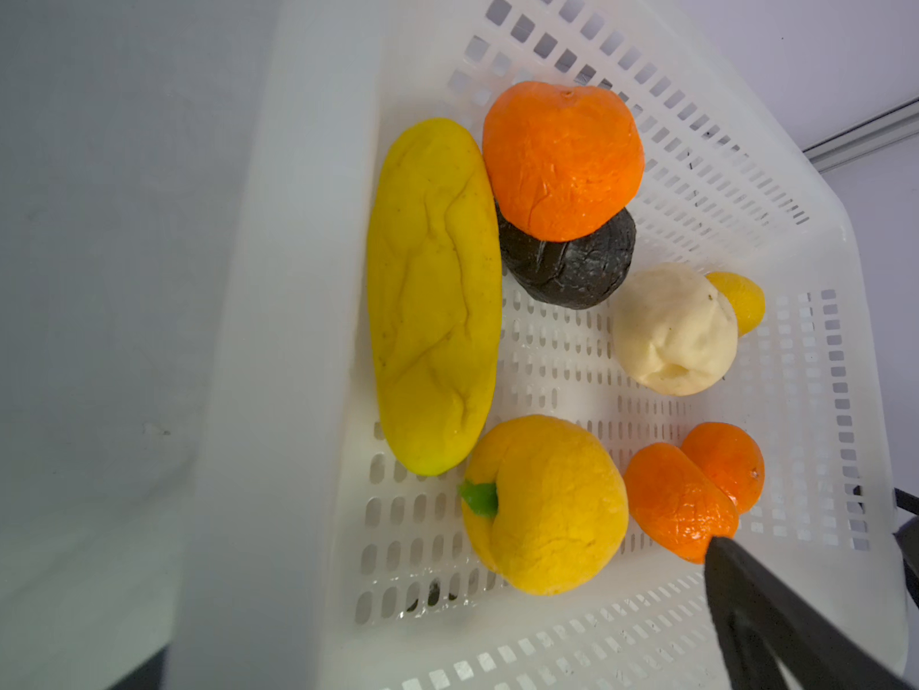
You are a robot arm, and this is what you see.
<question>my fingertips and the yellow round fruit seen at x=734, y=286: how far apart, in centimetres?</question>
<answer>roughly 23.6 cm</answer>
